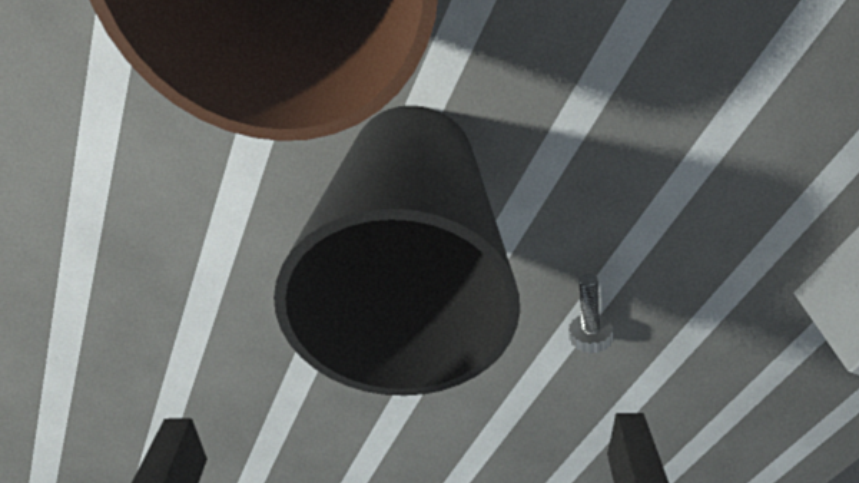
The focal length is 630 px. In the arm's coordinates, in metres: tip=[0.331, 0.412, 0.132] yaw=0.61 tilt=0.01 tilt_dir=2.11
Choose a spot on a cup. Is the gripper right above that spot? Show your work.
Cup: at (397, 273)
Where the gripper would land: (423, 179)
Offset right in the picture ≈ -0.009 m
Offset up in the picture ≈ -0.018 m
Picture right, in the arm's axes = (cos(yaw), sin(yaw)) = (cos(0.61), sin(0.61)) = (0.820, 0.573)
Picture up, in the arm's axes = (-sin(yaw), cos(yaw)) = (-0.573, 0.820)
Move = offset right × picture right + offset up × picture up = -0.009 × (0.820, 0.573) + (-0.018) × (-0.573, 0.820) = (0.003, -0.020) m
New position = tip + move = (0.331, 0.412) + (0.003, -0.020) = (0.334, 0.392) m
Length of the move = √(0.003² + (-0.020)²) = 0.02022 m
Lined up (within 0.02 m)? 0.02022 ≥ 0.02, so no
